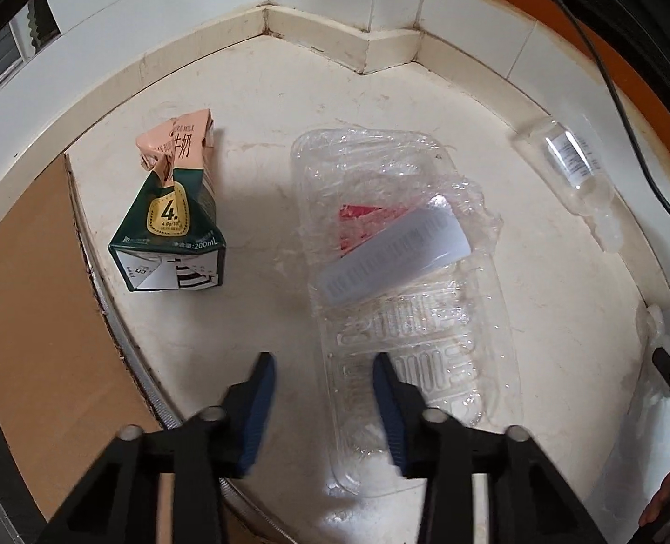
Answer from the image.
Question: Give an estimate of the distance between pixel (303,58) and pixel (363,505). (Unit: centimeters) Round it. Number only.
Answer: 34

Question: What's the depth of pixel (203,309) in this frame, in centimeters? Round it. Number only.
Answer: 13

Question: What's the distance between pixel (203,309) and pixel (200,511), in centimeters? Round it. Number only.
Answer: 10

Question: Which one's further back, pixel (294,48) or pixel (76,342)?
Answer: pixel (294,48)

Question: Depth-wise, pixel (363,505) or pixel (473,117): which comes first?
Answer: pixel (363,505)

